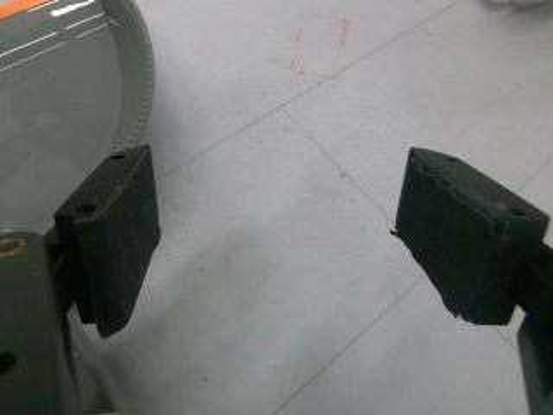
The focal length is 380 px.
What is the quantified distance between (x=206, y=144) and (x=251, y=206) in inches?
1.37

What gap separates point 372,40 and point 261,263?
13.1 cm

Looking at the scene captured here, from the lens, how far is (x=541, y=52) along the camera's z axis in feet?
0.654

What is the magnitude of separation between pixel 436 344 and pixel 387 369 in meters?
0.020

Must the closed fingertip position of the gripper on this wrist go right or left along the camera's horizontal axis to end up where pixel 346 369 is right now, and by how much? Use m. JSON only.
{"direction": "right", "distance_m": 0.025}

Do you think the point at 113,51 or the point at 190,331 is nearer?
the point at 190,331

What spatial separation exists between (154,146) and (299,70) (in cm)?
7.9

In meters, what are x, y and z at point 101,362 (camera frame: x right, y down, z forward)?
(-0.057, 0.050, 0.118)

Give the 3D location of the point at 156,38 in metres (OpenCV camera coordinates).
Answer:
(-0.059, -0.083, 0.181)

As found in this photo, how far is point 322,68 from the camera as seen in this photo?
18.3 centimetres

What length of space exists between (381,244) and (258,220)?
0.048 metres

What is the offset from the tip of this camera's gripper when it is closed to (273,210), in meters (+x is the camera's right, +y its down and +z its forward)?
(0.000, 0.006, 0.041)

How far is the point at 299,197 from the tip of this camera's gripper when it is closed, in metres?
0.046

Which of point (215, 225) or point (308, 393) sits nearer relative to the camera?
point (308, 393)

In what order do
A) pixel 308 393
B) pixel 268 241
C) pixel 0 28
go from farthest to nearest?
1. pixel 0 28
2. pixel 268 241
3. pixel 308 393

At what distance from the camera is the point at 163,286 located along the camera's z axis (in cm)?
13.2

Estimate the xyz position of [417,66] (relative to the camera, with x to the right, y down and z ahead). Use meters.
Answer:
(0.069, -0.070, 0.189)

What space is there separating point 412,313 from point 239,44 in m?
0.145

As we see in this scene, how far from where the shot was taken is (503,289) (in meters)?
0.080

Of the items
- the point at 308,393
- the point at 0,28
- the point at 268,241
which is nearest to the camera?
the point at 308,393

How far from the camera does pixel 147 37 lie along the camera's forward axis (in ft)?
0.479

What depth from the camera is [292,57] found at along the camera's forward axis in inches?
7.25

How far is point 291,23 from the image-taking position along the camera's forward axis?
7.63 inches

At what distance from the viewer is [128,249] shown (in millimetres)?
84

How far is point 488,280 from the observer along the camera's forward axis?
0.080 m

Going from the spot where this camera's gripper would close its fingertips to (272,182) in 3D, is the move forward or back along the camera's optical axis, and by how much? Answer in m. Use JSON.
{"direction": "forward", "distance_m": 0.046}

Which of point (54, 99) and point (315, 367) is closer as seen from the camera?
point (315, 367)
